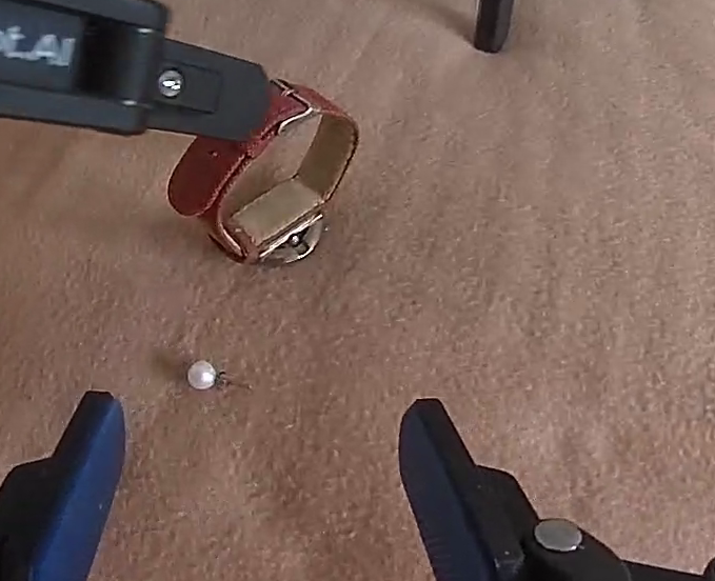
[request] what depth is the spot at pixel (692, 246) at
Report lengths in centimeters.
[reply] 21.6 cm.
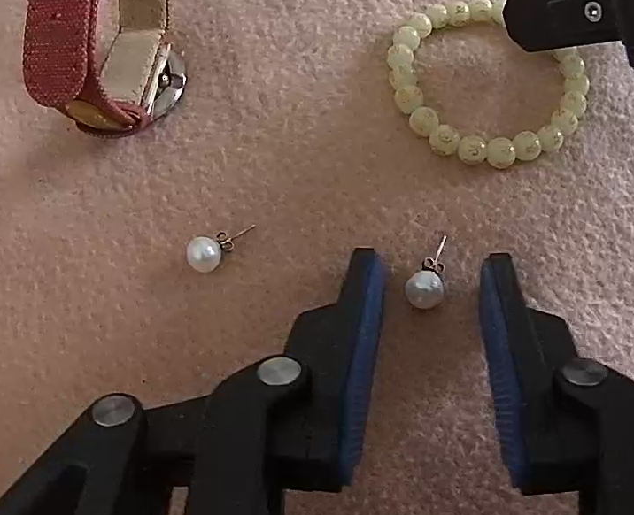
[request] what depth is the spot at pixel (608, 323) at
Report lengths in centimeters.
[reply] 12.0 cm.
